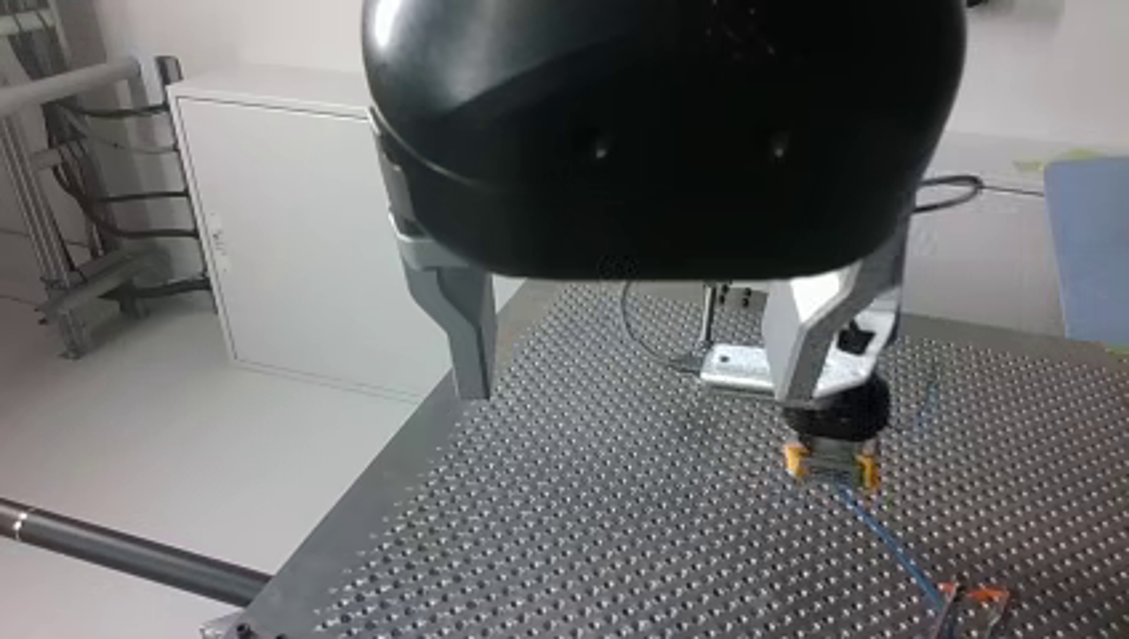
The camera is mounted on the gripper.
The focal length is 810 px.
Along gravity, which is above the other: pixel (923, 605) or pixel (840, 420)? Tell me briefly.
It's pixel (840, 420).
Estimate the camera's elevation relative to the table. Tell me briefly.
The camera is at 47.2 centimetres.
